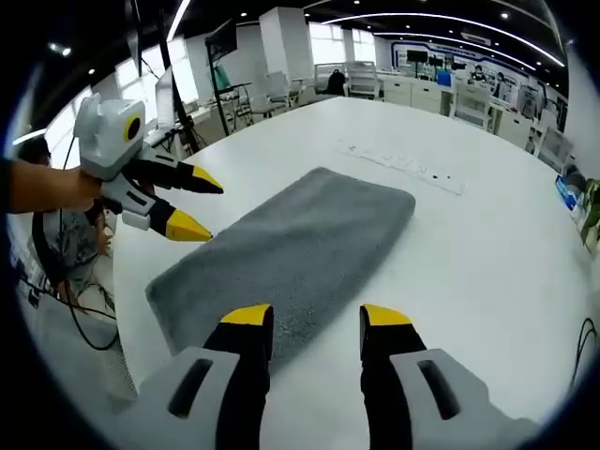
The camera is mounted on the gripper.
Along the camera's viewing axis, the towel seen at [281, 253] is 23 cm out.
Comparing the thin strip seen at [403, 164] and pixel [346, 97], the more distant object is pixel [346, 97].
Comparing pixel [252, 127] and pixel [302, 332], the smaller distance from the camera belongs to pixel [302, 332].
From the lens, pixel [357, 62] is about 212 cm away.
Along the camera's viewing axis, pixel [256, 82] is 381 cm out.
